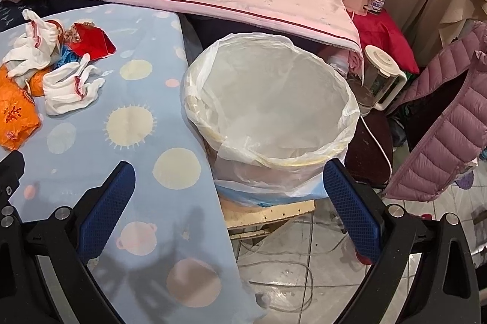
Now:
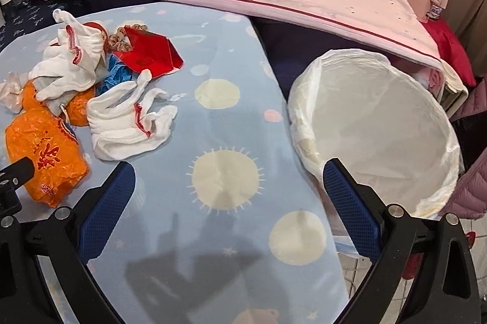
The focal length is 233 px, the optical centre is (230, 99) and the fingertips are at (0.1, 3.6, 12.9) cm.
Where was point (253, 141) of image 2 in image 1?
[153, 100]
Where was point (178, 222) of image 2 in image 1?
[93, 154]
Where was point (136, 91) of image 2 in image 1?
[78, 69]
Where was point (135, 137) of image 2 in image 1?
[73, 98]
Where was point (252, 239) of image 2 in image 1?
[142, 167]
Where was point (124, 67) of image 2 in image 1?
[72, 53]
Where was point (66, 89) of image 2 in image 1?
[29, 67]
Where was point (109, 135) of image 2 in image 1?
[56, 98]
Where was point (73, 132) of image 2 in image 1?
[32, 98]
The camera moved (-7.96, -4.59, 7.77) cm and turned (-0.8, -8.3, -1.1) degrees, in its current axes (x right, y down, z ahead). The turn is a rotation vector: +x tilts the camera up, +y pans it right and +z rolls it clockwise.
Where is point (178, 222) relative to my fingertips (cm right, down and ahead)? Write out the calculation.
Match in image 1: (93, 154)
Lens distortion: too large to triangulate
Estimated depth ≈ 17.2 cm
Right of the camera ≈ -4.4 cm
Down from the camera ≈ 10.4 cm
From the fingertips = (right, down, depth) - fingertips = (-4.4, 10.4, 17.2) - (0.1, 3.6, 12.9) = (-4.5, 6.8, 4.3) cm
Between the fingers? no
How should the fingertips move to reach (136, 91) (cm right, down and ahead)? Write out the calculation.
Match in image 1: (78, 69)
Lens distortion: too large to triangulate
Estimated depth ≈ 25.9 cm
Right of the camera ≈ -11.1 cm
Down from the camera ≈ -0.9 cm
From the fingertips = (right, down, depth) - fingertips = (-11.1, -0.9, 25.9) - (0.1, 3.6, 12.9) = (-11.2, -4.5, 13.0) cm
Between the fingers? no
